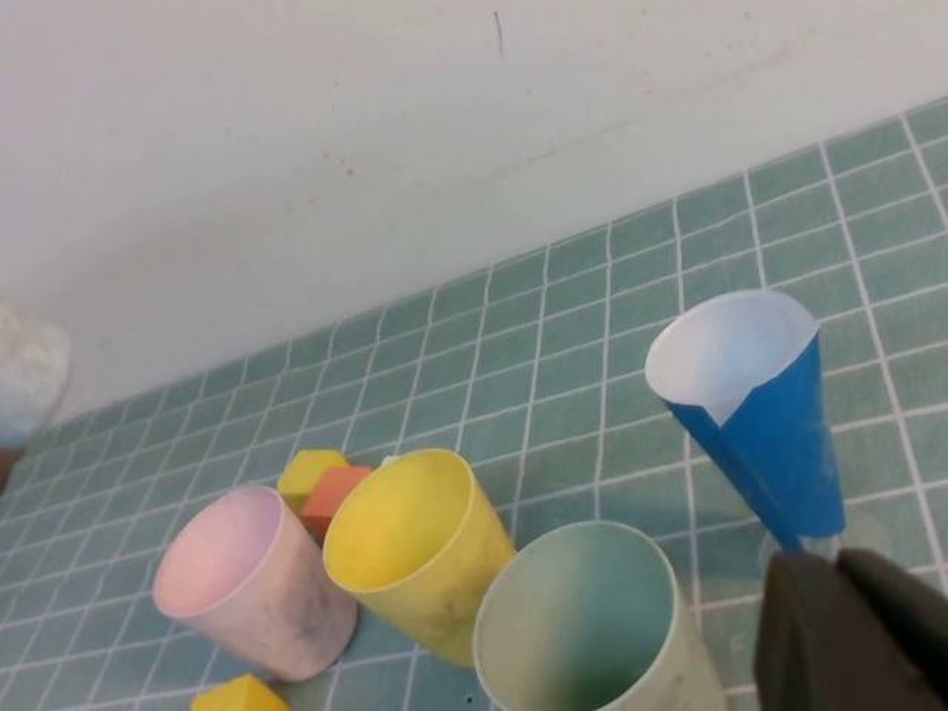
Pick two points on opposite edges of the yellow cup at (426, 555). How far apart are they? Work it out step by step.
Physical span: about 7.2 cm
Opposite edges: (384, 616), (478, 483)
Apparent span = sqrt((478 - 384)^2 + (616 - 483)^2) = 163 px
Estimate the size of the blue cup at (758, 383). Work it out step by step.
Physical span: about 8.6 cm
Opposite edges: (695, 307), (839, 482)
Apparent span = sqrt((839 - 695)^2 + (482 - 307)^2) = 227 px
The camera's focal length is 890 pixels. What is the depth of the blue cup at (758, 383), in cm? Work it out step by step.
Distance = focal length * physical span / apparent span = 890 * 8.6 / 227 = 33.7 cm
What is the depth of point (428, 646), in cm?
41.6
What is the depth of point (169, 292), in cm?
72.5
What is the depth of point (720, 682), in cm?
34.5
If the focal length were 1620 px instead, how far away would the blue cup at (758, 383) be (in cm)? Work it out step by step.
Distance = focal length * physical span / apparent span = 1620 * 8.6 / 227 = 61.4 cm
